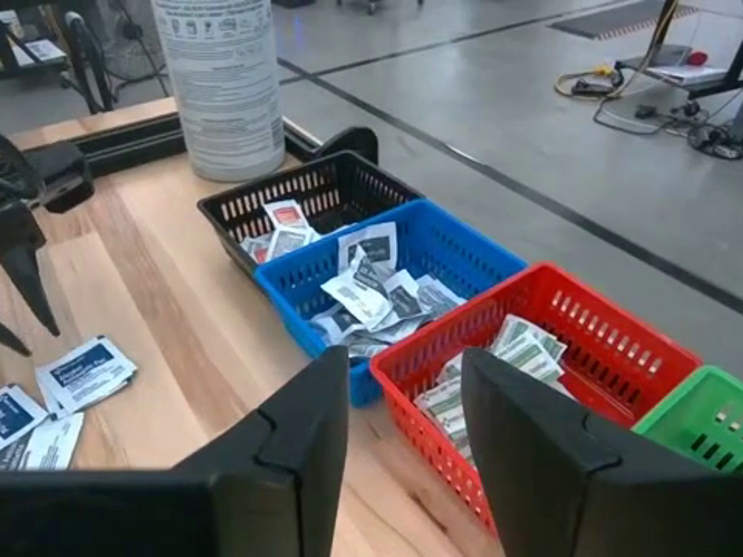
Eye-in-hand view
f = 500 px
How far does the hand need to go straight ahead to be even with the blue bin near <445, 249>, in mm?
279
Compute the lateral displacement of the dark blue label near <73, 370> from the center of the fingertips. Measure in mm. Use signs: + is right.
-207
what's the forward distance to the dark blue label near <73, 370> from the fingertips along the gripper's axis
Measure in mm.
204
Exercise: find the lateral displacement from the fingertips to the blue bin. Measure in mm. Positive means right.
56
